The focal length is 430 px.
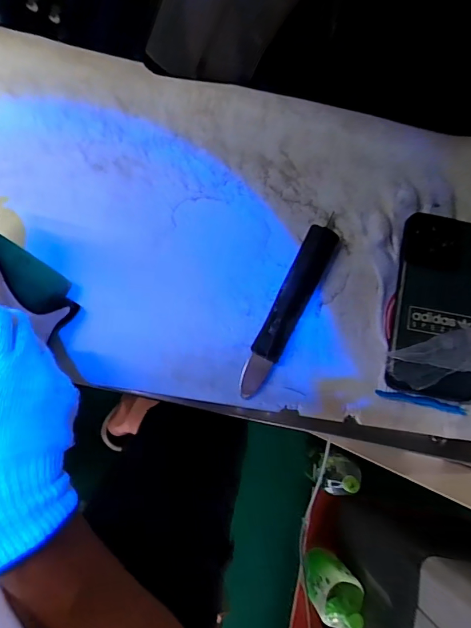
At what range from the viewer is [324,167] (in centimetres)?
41.2

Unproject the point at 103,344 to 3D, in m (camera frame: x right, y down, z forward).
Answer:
(-0.116, 0.027, 0.378)

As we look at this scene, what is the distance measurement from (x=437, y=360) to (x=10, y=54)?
1.531 ft

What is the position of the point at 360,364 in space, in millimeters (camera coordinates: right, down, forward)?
(114, 46, 393)

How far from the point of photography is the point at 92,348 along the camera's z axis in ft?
1.229

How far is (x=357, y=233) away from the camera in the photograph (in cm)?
40.6

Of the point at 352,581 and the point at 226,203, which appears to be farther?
the point at 352,581

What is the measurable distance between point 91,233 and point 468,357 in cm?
34.5

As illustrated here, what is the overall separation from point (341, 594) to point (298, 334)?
750 millimetres

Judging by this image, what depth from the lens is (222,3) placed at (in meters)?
0.338

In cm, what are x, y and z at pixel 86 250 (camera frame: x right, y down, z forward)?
(-13.3, -5.7, 38.4)

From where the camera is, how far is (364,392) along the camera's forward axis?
0.392 meters

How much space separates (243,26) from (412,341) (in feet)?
0.989

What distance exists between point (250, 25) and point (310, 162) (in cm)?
12.4

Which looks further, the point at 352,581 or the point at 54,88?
the point at 352,581

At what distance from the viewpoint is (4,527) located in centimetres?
24.6

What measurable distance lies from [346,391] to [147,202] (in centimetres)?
25.1

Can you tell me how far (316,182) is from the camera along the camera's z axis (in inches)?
16.18

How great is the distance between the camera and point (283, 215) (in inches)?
15.89

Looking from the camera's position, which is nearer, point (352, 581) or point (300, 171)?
point (300, 171)

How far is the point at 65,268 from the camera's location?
14.93 inches
